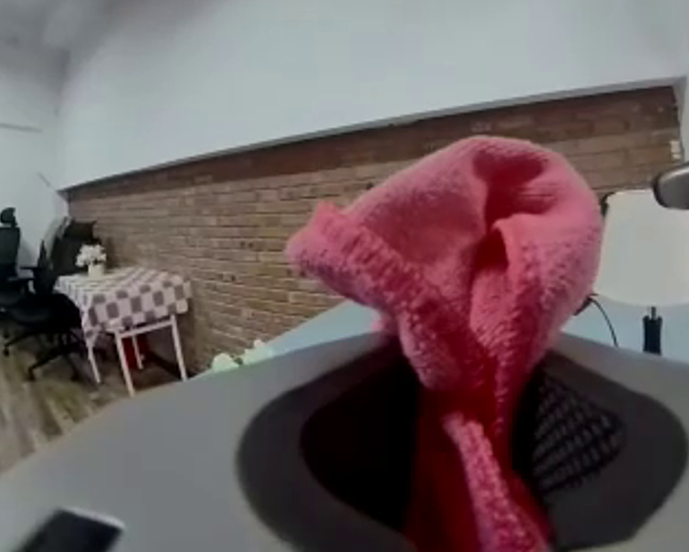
> Can you tell how much farther the camera is from point (199,336) than from point (241,257)?
Options: 8.4 feet | 1.3 feet | 4.5 feet | 2.4 feet
1.3 feet
> How much distance separates the camera from point (266,49)?
Options: 11.2 feet | 4.2 feet | 6.8 feet
4.2 feet
> Point (266,49) to point (517,14), how far?
Options: 2.4 feet | 3.6 feet
3.6 feet
> Depth of point (550,32) from the viewer?
Options: 4.5 feet | 1.0 feet | 9.6 feet | 2.1 feet
2.1 feet
